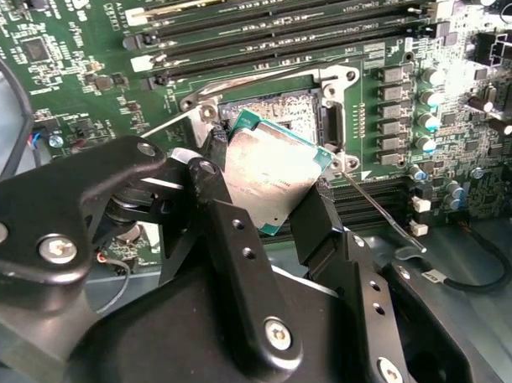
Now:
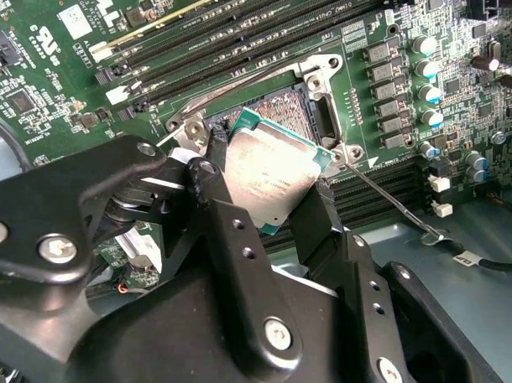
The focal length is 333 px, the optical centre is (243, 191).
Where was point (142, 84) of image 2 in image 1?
[166, 57]
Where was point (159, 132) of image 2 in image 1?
[172, 109]
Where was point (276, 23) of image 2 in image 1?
[307, 27]
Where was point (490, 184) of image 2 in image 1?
[462, 213]
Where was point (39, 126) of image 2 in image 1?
[49, 79]
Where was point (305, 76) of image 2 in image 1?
[322, 83]
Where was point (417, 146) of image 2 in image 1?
[407, 167]
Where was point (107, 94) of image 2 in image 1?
[132, 60]
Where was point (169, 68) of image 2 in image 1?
[197, 48]
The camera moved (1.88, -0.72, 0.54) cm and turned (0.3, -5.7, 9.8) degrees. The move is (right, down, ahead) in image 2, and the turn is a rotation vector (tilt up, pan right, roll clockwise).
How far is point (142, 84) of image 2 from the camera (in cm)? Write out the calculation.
In image 1: (166, 57)
Lens distortion: small
With the camera's turn undone = (166, 57) rotated by (-0.3, 5.7, -9.8) degrees = (179, 74)
Parallax in x = 179 - 142 = 37 px
Pixels from centre = 179 - 243 = -64 px
Depth = (focal length * move right - pixels from centre * move ahead) / parallax = (333 * 1.88 - (-64) * 0.54) / 37 = (626.04 - (-34.56)) / 37 = 660.6 / 37 = 17.9 cm
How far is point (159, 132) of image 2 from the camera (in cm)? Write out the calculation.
In image 1: (172, 109)
Lens distortion: small
With the camera's turn undone = (172, 109) rotated by (-0.3, 5.7, -9.8) degrees = (193, 123)
Parallax in x = 193 - 159 = 34 px
Pixels from centre = 193 - 243 = -50 px
Depth = (focal length * move right - pixels from centre * move ahead) / parallax = (333 * 1.88 - (-50) * 0.54) / 34 = (626.04 - (-27)) / 34 = 653.04 / 34 = 19.2 cm
